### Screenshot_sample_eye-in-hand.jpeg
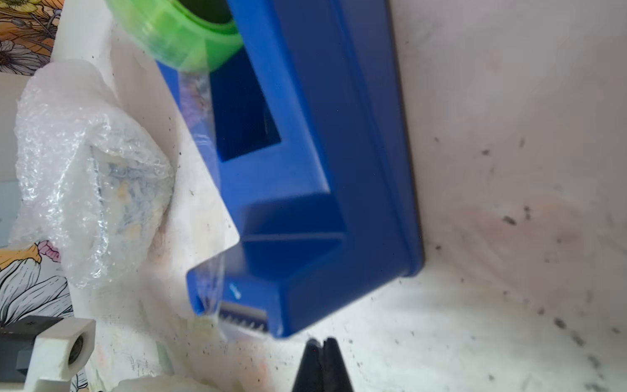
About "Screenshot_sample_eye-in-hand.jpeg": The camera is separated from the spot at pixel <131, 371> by forty-two centimetres.
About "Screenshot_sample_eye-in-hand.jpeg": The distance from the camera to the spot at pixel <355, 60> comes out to eight centimetres.
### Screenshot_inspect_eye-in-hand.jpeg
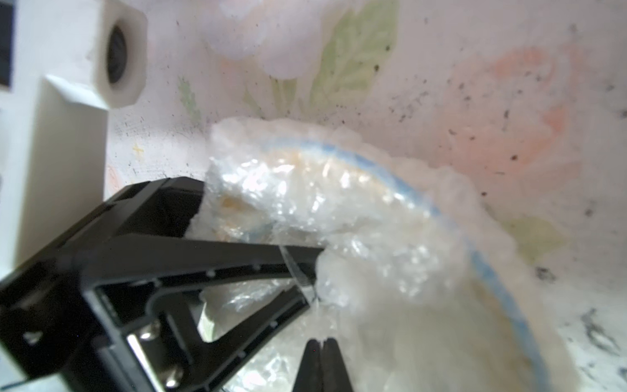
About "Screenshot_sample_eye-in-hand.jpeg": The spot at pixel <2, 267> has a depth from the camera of fifty-eight centimetres.
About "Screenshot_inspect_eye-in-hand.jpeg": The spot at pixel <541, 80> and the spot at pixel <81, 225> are sixteen centimetres apart.
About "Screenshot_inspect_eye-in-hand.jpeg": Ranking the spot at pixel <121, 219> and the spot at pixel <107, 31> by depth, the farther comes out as the spot at pixel <121, 219>.
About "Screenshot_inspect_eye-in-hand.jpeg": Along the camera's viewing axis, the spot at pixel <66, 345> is nine centimetres out.
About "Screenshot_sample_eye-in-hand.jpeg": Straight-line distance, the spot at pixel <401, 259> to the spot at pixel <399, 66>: seven centimetres.
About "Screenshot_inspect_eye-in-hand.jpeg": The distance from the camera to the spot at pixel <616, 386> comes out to nine centimetres.
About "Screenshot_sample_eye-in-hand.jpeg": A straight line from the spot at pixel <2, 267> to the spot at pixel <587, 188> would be eighty-six centimetres long.
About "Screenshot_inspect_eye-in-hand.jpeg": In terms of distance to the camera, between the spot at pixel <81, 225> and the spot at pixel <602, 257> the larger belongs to the spot at pixel <81, 225>.
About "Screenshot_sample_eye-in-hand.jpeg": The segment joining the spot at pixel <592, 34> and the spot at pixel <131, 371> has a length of fifty-five centimetres.
